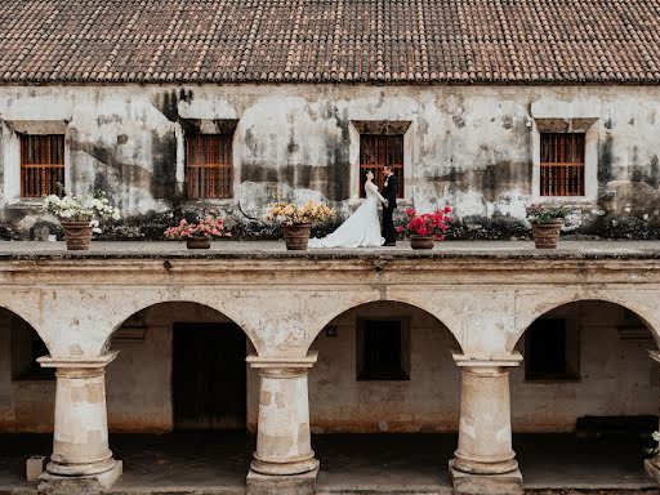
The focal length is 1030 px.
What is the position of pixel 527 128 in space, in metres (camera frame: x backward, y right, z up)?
(-19.72, 3.84, 2.31)

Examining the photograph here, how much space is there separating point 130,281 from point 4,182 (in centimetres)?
438

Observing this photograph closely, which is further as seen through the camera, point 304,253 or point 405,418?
point 405,418

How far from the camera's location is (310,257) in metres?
17.3

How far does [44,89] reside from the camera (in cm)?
2003

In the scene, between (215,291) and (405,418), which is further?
(405,418)

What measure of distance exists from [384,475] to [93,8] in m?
11.8

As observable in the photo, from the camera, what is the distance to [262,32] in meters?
21.2

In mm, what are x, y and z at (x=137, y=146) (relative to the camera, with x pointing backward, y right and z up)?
(-20181, -3761, 1980)

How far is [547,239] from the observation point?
58.5 feet

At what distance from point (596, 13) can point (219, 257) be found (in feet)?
33.6

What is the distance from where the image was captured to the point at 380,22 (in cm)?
2151

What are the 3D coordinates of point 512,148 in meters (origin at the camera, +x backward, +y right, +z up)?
(-19.78, 3.55, 1.92)

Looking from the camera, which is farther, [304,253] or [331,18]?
[331,18]

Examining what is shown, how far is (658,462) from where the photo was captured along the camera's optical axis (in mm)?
17866

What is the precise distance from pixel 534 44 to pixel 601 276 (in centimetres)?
565

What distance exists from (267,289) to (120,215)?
4.20 m

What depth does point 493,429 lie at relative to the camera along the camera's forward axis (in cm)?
1772

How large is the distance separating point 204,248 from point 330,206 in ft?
10.2

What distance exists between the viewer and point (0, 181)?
66.7 feet

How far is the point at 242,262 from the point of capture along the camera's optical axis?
17.4m
